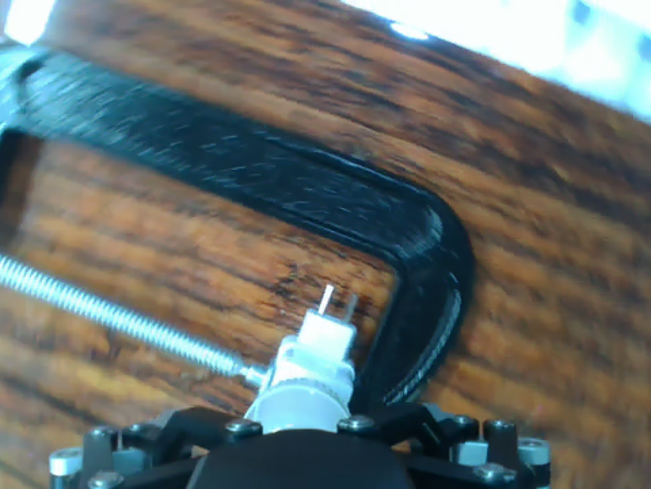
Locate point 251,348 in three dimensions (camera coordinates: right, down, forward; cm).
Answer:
(-4.2, 5.9, 34.7)

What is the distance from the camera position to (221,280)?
1.127 ft

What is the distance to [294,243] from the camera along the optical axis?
341 mm

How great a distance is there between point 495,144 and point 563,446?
0.17 meters

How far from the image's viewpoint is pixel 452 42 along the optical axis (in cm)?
33.0

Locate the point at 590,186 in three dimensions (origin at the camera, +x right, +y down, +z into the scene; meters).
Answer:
(0.143, -0.031, 0.335)

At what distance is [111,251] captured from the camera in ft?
1.12

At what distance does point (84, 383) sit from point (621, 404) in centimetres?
30.2

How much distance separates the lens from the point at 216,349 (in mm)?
328

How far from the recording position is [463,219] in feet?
1.11

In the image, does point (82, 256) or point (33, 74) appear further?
point (82, 256)

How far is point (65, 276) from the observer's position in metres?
0.34

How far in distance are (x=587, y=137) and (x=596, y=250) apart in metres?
0.06

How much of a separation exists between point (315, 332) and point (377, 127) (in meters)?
0.12

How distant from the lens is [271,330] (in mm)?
346

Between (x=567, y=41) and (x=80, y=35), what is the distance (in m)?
0.26

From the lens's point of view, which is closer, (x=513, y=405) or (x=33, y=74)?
(x=33, y=74)

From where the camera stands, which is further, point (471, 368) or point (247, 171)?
point (471, 368)

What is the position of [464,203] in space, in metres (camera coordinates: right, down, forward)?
(0.076, -0.023, 0.337)

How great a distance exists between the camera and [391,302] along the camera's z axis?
32.7cm

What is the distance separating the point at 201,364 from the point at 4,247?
5.07 inches
